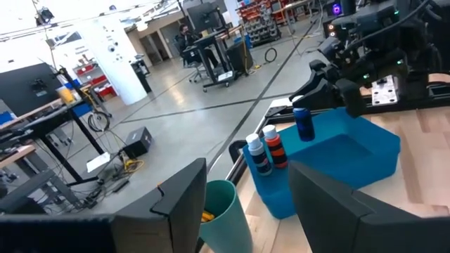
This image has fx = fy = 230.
Compute the lateral displacement of the blue bottle @ (302, 113) from the center of the fingertips. In inches, please.
5.6 in right.

In the gripper's frame, what is the left/right and up/down move toward the teal cup (inches)?
0.5 in left, then 7.5 in down.

Along the tool's pointing axis, how far past the tip is the blue bottle @ (302, 113) (inches)?
About 13.8 in.

